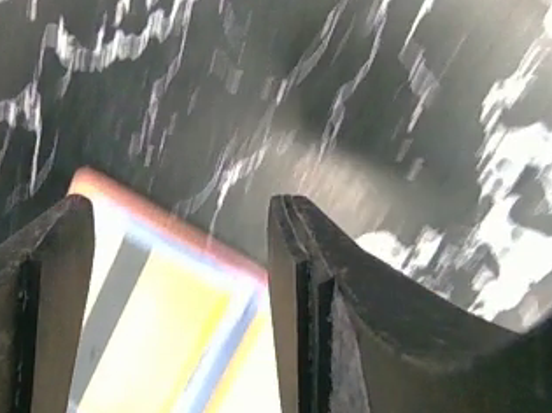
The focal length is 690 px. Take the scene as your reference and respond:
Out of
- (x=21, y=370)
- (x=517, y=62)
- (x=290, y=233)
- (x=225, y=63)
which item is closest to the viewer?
(x=21, y=370)

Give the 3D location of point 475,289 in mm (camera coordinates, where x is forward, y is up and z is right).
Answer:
(254, -29, 70)

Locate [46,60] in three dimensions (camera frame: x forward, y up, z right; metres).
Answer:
(0.267, 0.059, -0.093)

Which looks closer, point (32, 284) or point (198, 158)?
point (32, 284)

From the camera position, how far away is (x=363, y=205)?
25.4cm

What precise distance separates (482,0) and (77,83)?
0.15m

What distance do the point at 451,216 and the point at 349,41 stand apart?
7.1 centimetres

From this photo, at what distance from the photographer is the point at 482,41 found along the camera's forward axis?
0.23m

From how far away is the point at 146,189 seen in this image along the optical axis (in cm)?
27.2

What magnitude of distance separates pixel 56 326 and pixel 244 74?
5.96 inches

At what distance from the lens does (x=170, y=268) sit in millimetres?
269

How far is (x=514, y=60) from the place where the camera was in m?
0.23

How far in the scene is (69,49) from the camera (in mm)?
264

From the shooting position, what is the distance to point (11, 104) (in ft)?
0.91

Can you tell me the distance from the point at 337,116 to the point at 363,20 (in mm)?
35

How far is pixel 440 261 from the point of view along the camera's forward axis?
25.4 cm

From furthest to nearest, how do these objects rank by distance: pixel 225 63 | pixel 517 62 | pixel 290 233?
pixel 225 63
pixel 517 62
pixel 290 233

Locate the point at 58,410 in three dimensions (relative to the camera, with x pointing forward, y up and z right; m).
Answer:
(0.121, -0.035, -0.038)

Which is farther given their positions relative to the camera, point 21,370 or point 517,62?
point 517,62

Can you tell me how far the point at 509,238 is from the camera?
0.808 ft

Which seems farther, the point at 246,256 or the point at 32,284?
the point at 246,256

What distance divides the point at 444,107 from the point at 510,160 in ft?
0.09

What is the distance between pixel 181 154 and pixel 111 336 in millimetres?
81
